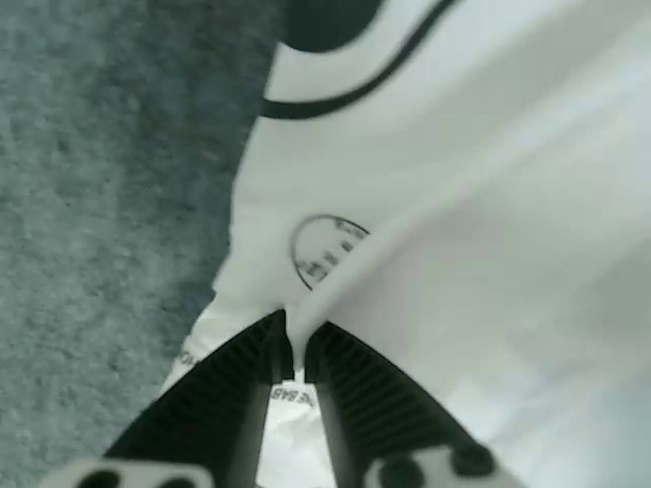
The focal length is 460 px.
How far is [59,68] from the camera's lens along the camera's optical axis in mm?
139

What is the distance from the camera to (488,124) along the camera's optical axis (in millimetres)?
134

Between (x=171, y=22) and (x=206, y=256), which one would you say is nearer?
(x=171, y=22)

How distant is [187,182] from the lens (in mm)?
146

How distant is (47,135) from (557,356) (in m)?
0.18

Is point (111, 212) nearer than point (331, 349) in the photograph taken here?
No

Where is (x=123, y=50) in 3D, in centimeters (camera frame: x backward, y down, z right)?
(-13.5, -5.7, -5.8)

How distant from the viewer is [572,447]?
0.16 m

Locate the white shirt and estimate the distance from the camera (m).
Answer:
(487, 202), 0.140 m

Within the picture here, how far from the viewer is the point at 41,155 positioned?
0.487ft

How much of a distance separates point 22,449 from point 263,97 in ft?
0.58

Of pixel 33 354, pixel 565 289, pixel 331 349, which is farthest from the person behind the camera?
pixel 33 354

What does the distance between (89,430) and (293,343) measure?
0.10m

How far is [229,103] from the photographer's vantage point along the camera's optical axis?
13.7 centimetres

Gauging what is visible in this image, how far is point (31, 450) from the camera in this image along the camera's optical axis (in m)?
0.19

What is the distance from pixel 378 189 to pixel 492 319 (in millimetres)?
57

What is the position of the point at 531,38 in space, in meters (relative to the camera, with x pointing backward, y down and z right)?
(-0.126, -0.057, 0.057)

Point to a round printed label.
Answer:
[326,249]

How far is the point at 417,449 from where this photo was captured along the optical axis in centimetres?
8.7
